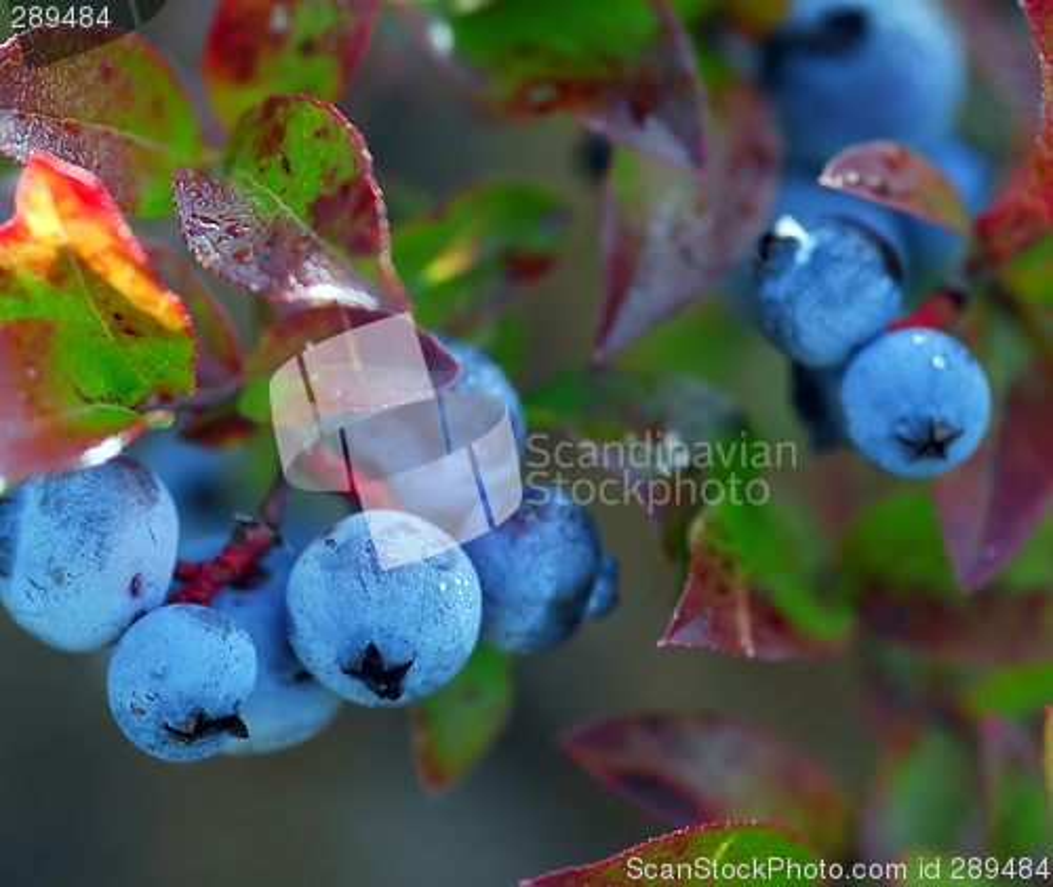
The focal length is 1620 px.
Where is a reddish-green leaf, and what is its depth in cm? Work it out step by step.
Position in the image: (712, 774)
Edges: (565, 734), (851, 812)
Size in the image = sqrt((851 - 565)^2 + (812 - 734)^2) = 296 px
True size ≈ 1.9 cm
Distance = focal length * true size / size in the image = 1620 * 1.9 / 296 = 10.4 cm
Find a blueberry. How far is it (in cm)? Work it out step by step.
Position in the image: (276, 660)
Edges: (224, 538), (295, 744)
Size in the image = sqrt((295 - 224)^2 + (744 - 538)^2) = 218 px
True size ≈ 1.1 cm
Distance = focal length * true size / size in the image = 1620 * 1.1 / 218 = 8.2 cm
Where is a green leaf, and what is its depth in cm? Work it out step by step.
Position in the image: (700, 860)
Edges: (523, 881), (813, 852)
Size in the image = sqrt((813 - 523)^2 + (881 - 852)^2) = 291 px
True size ≈ 1.5 cm
Distance = focal length * true size / size in the image = 1620 * 1.5 / 291 = 8.4 cm
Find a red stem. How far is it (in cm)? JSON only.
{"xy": [234, 550], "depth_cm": 8.2}
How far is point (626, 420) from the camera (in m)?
0.10
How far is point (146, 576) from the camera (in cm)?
7.8
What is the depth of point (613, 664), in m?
0.14
